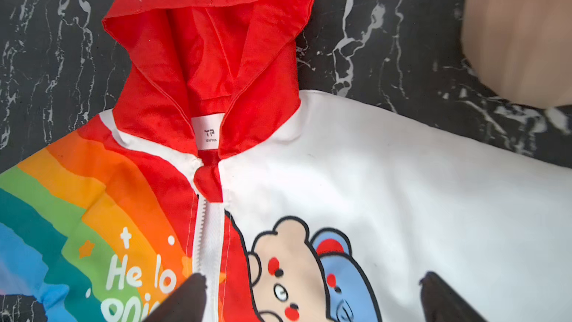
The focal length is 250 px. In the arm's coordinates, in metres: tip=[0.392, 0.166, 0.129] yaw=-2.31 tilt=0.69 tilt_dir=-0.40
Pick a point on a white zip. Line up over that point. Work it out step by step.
White zip: at (208, 243)
Where the gripper would land: (350, 239)
Gap right in the image ≈ -0.128 m
Gap up in the image ≈ -0.010 m
Image right, in the arm's axes = (cos(yaw), sin(yaw)) = (cos(-2.31), sin(-2.31)) = (-0.674, -0.739)
Image up, in the arm's axes = (-sin(yaw), cos(yaw)) = (0.739, -0.674)
Move = gap right × image right + gap up × image up = -0.128 × (-0.674, -0.739) + (-0.010) × (0.739, -0.674) = (0.079, 0.101) m
Target = tip + move = (0.392, 0.166) + (0.079, 0.101) = (0.471, 0.267) m
Length of the move = √(0.079² + 0.101²) = 0.128 m
Lined up already (within 0.02 m)? 0.128 ≥ 0.02, so no
